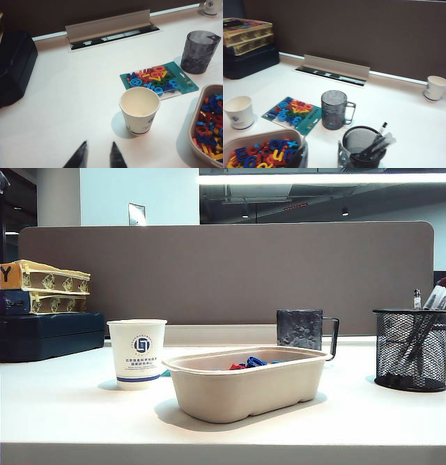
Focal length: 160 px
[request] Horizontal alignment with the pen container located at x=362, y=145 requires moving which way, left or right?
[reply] Right.
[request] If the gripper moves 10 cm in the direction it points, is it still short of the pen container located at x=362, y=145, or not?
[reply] Yes.
